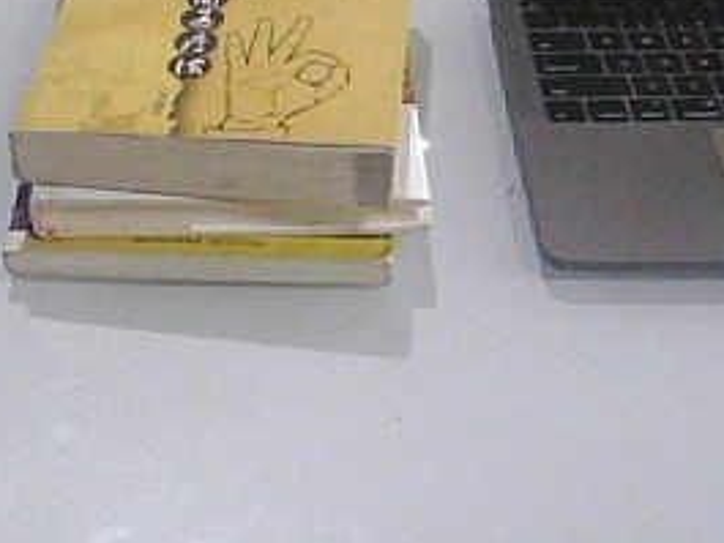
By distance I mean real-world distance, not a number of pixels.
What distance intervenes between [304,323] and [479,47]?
0.690 feet

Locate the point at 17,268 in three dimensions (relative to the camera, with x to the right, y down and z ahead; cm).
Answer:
(-13.7, -0.1, 52.7)

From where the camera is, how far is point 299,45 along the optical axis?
54.0 centimetres

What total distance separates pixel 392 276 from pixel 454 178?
7.1 centimetres

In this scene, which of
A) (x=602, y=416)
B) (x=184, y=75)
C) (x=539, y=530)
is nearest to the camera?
(x=539, y=530)

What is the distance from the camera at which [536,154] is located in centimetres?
59.4

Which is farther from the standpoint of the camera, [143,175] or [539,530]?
[143,175]

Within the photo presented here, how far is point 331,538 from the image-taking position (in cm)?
44.7

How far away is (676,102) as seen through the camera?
625 mm

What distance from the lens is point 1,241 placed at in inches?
21.55

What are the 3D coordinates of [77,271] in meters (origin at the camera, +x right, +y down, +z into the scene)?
(-0.113, 0.000, 0.528)

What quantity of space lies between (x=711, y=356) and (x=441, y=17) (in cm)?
24.9

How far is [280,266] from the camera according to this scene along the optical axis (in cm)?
52.8

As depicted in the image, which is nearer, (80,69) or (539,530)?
(539,530)

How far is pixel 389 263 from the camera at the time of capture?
1.734ft

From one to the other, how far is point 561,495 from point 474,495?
3.0 centimetres

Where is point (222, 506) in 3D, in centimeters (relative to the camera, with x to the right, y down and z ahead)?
(-4.8, 8.1, 45.4)

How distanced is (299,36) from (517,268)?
0.423 feet

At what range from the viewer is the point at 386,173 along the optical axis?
0.499 meters

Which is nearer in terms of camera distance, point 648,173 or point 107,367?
point 107,367

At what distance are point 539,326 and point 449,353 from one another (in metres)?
0.039

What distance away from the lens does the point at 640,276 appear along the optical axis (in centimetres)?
55.1

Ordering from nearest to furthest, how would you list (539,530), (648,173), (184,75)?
(539,530), (184,75), (648,173)
